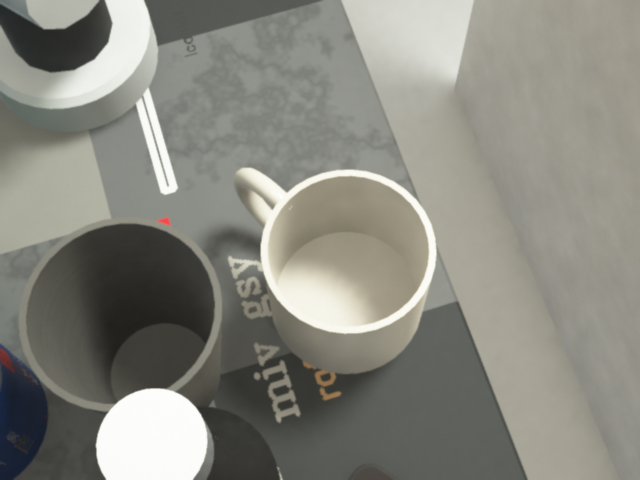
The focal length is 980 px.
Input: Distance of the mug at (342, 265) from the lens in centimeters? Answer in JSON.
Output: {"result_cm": 52.7}
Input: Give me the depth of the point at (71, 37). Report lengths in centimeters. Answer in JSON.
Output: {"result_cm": 51.4}
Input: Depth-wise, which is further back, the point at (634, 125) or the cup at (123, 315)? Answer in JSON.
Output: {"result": "point at (634, 125)"}
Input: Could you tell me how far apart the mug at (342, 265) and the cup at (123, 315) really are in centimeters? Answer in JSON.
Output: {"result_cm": 11.8}
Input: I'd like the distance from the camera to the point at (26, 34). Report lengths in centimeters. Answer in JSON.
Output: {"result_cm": 50.5}
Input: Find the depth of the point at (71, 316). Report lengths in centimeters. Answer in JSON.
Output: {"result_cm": 45.2}
